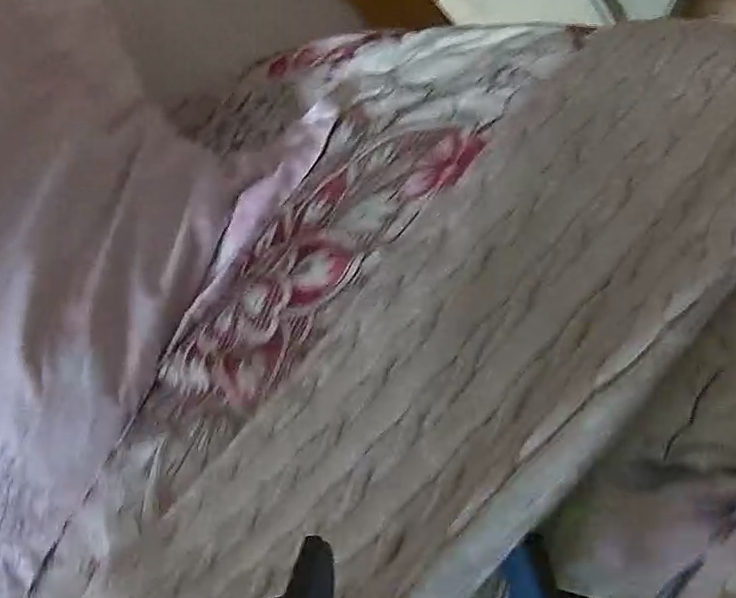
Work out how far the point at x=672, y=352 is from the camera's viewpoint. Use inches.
4.3
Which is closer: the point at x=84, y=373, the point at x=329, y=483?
point at x=329, y=483
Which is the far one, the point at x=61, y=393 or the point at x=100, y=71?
point at x=100, y=71
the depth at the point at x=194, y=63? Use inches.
16.2
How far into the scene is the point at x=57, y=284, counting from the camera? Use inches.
9.6
